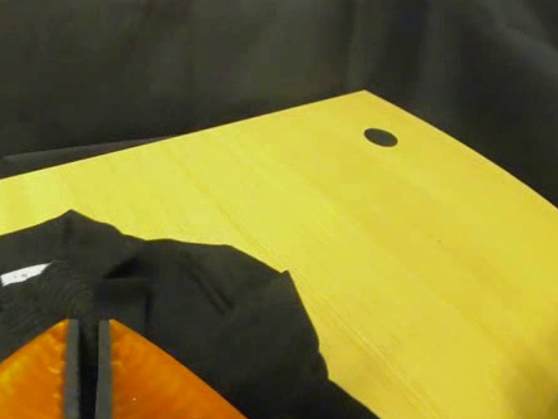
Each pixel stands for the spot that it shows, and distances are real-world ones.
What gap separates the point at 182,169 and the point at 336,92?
14.47 inches

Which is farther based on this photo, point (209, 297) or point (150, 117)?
point (150, 117)

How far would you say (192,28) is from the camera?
0.501 m

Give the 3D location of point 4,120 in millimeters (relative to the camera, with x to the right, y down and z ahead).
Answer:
(-365, -136, 431)

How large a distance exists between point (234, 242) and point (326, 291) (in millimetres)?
101

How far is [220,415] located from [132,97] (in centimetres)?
53.3

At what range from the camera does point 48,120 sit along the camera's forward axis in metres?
0.471

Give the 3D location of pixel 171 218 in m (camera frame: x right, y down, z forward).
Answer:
(-0.106, 0.010, 0.385)

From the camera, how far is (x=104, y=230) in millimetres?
314

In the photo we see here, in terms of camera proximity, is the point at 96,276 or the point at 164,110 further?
the point at 164,110

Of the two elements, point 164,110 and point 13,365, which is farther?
point 164,110

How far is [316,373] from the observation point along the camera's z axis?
25.3 cm

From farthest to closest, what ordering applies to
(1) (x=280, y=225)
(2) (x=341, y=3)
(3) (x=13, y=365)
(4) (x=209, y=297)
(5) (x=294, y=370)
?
(2) (x=341, y=3), (1) (x=280, y=225), (4) (x=209, y=297), (5) (x=294, y=370), (3) (x=13, y=365)

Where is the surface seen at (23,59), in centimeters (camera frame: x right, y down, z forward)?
(-30.9, -21.6, 38.9)

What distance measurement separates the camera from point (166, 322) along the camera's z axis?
10.68 inches

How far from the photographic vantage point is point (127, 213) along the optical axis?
379mm

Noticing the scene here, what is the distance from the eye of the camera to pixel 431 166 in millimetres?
542

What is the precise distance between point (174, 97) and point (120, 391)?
54.1 cm

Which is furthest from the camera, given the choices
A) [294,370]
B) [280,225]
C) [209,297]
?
[280,225]

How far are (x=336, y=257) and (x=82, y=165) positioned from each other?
315 mm

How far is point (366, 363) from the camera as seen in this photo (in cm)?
28.9

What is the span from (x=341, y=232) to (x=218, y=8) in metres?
0.374

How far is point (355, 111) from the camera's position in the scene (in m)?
0.656
